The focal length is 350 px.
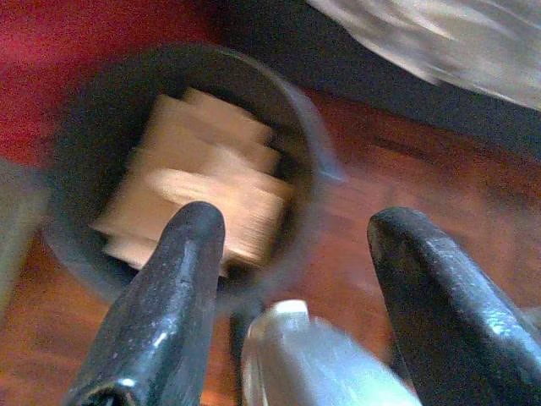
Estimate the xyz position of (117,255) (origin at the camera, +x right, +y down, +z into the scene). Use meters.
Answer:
(-0.199, 0.069, 0.433)

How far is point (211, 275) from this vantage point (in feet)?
0.254

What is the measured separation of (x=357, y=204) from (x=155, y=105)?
1.393ft

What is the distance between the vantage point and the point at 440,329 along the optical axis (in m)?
0.064

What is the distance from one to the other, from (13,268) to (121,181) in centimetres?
28.7

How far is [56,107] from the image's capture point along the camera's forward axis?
36.4cm

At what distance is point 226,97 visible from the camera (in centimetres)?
46.9

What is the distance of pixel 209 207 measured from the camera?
0.094m

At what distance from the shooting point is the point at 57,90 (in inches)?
13.91

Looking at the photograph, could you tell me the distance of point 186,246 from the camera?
72mm

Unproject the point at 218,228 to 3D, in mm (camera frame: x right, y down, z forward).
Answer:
(-14, 7, 91)

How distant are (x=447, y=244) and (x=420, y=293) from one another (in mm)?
12

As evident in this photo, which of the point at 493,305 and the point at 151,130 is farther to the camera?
the point at 151,130

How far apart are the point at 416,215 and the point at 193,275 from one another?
0.193ft

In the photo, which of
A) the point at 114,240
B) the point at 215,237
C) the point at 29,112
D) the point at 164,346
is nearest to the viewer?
the point at 164,346

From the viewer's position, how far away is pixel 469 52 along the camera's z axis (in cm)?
46.5

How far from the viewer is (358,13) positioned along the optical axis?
458mm

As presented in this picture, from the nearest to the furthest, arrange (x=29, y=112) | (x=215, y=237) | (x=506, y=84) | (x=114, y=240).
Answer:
1. (x=215, y=237)
2. (x=29, y=112)
3. (x=114, y=240)
4. (x=506, y=84)

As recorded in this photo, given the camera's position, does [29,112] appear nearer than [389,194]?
Yes

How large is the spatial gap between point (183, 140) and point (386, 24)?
31.6cm

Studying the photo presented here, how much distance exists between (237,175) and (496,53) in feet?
1.269

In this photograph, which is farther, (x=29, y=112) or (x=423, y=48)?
(x=423, y=48)

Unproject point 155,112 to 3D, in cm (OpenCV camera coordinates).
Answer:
(-16.3, -12.5, 47.4)
